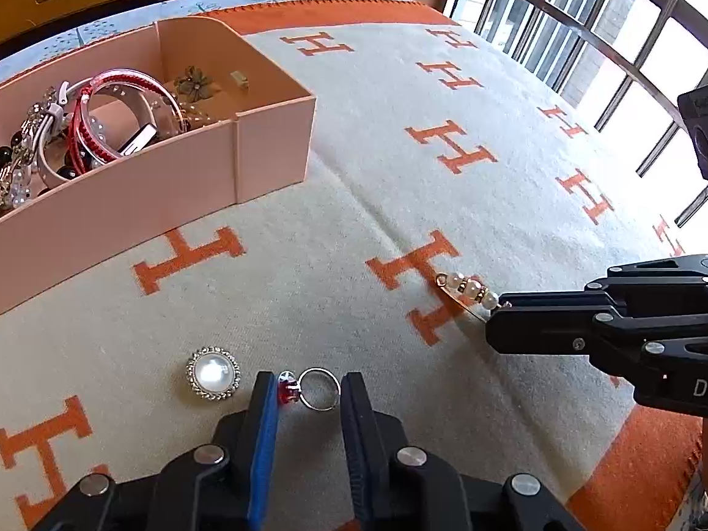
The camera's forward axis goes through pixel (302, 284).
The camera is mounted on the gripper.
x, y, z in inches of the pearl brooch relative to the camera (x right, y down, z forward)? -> [-1.2, 1.1, 5.0]
